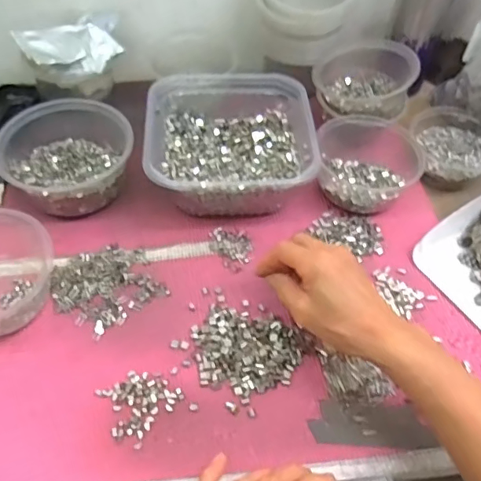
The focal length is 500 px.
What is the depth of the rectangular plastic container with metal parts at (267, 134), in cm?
54.6
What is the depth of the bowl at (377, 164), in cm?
55.8
